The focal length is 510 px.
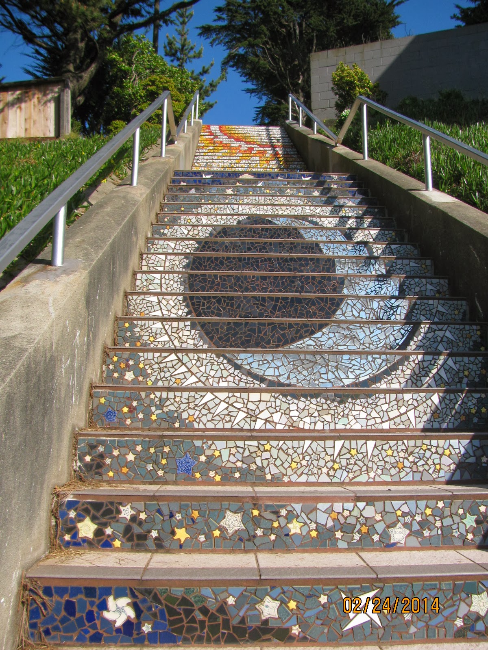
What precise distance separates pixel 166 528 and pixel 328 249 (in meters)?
2.83

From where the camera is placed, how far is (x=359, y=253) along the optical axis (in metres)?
4.28

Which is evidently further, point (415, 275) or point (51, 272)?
point (415, 275)

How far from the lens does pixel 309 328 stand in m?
3.24

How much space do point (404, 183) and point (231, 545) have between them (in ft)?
12.7

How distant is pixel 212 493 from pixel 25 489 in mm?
753

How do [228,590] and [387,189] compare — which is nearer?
[228,590]

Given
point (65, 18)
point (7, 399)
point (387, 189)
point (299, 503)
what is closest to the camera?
point (7, 399)

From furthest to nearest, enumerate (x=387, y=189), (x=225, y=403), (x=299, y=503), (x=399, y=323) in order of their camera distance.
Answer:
(x=387, y=189), (x=399, y=323), (x=225, y=403), (x=299, y=503)

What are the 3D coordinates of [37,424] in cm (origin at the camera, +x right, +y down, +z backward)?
(-81, 39, -202)

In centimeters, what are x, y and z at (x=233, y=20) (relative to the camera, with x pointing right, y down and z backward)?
(-43, -1256, -2112)

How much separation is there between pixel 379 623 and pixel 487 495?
77 cm

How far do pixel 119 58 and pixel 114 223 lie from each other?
11834 millimetres

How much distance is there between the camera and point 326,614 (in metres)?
1.89

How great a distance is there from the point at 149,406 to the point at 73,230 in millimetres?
1194

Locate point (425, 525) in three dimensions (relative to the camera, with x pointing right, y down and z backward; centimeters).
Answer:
(79, 87, -223)

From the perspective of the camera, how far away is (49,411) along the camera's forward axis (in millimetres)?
2141

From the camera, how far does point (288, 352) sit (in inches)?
120

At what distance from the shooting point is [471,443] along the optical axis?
2570 millimetres

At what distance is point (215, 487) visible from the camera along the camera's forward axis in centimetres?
238

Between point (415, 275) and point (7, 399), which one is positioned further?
point (415, 275)

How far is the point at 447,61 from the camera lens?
12805 millimetres

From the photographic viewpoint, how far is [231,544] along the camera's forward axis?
7.06 feet
